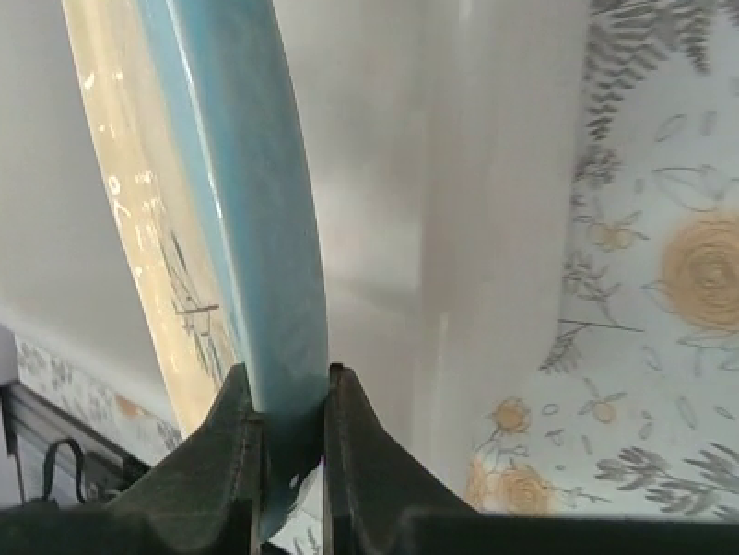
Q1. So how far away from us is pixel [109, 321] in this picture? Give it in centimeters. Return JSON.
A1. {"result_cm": 41.9}

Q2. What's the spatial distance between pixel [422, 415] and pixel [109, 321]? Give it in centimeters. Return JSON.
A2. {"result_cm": 19.1}

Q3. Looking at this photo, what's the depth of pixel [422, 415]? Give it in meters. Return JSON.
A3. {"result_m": 0.387}

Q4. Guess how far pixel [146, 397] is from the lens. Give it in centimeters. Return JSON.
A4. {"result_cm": 33.7}

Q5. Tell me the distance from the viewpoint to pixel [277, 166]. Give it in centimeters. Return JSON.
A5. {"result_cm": 9.6}

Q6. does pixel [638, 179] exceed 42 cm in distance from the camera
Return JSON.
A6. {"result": false}

